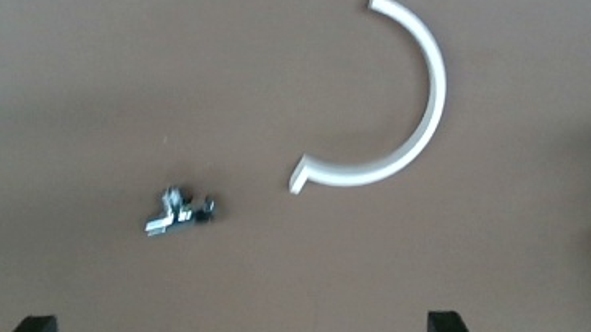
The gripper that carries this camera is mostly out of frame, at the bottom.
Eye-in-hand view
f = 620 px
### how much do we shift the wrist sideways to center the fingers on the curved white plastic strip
Right: 0.031 m

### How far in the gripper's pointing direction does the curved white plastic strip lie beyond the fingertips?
~0.370 m

